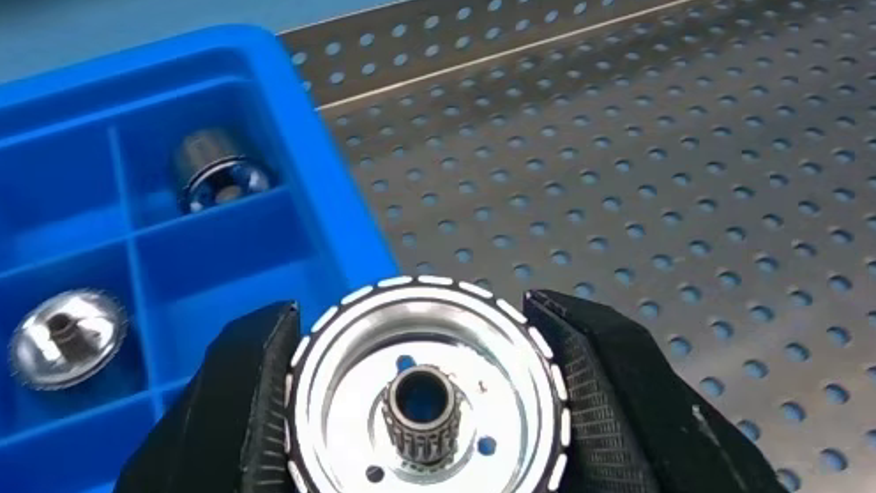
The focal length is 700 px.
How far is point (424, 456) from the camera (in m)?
0.081
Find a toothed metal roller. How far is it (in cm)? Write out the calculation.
Location: (430, 416)
Edge pixels: (288, 422), (567, 422)
Size in pixels = 567 - 288 = 279 px
Physical size ≈ 3.4 cm
Depth = focal length × physical size / size in pixels = 700 × 3.4 / 279 = 8.5 cm
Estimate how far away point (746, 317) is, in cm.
23.1
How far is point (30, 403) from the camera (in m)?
0.208
